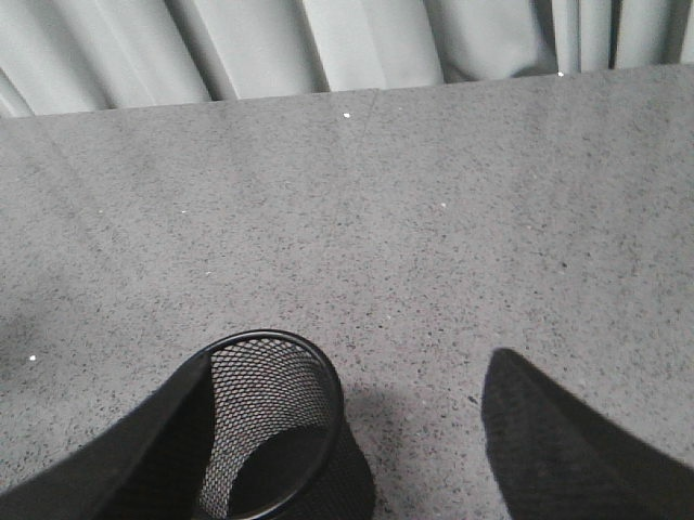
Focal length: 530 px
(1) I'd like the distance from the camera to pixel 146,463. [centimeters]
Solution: Around 7.7 centimeters.
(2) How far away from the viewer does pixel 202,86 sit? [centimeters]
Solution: Around 66.1 centimeters.
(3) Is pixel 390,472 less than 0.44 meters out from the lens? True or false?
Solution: True.
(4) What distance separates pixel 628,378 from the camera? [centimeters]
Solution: Around 30.4 centimeters.
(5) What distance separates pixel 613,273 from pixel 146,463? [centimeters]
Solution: Around 34.6 centimeters.
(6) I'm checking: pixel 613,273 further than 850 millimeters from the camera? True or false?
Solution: False.
